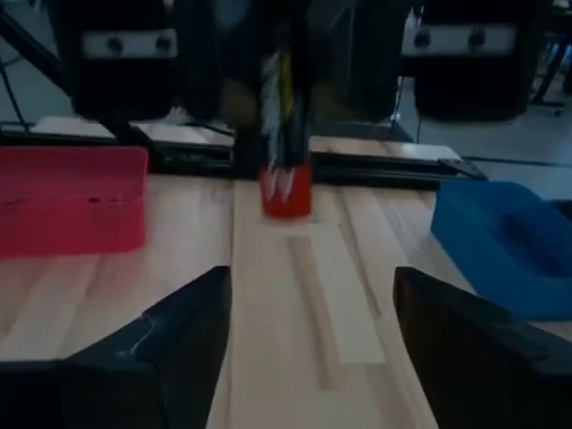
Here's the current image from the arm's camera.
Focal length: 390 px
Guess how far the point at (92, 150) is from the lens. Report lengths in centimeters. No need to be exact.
About 46 centimeters
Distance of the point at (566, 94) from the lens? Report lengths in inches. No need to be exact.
About 163 inches
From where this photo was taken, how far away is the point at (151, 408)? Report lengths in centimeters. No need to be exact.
About 6 centimeters
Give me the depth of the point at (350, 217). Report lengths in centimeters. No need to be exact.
About 52 centimeters
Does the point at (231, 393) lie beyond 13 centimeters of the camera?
Yes
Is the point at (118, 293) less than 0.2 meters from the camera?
No
